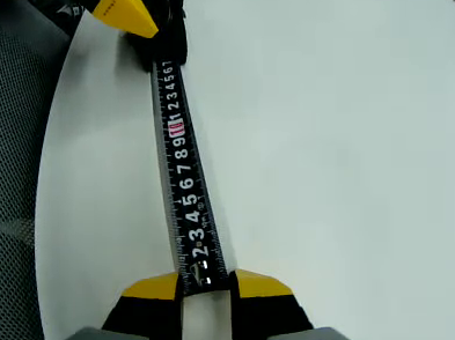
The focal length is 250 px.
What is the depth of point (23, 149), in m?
0.188
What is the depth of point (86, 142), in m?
0.174
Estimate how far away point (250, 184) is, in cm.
15.0
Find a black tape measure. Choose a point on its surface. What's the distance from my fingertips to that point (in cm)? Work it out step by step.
Where the fingertips would meet: pixel (216, 269), depth ≈ 12.5 cm
Black tape measure: pixel (203, 273), depth ≈ 11.1 cm
Ahead = object depth − fingertip depth = 11.1 − 12.5 = -1.4 cm
Right of the fingertips ≈ -0.7 cm
Down from the fingertips ≈ -0.5 cm
Total distance = √(ahead² + right² + down²) = √((-1.4)² + (-0.7)² + (-0.5)²) = 1.6 cm
